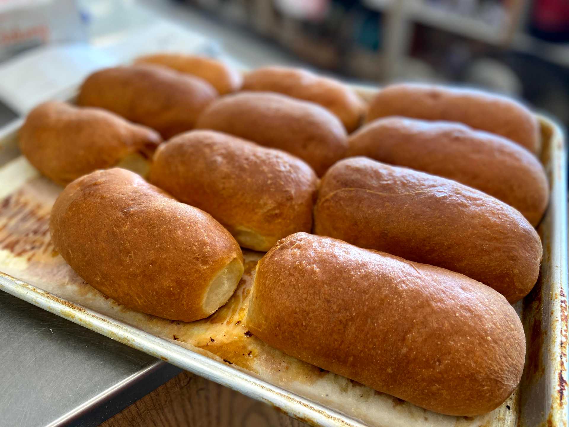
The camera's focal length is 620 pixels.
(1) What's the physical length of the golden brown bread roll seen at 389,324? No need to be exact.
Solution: Maybe 6 in.
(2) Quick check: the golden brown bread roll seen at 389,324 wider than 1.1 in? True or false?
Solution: True
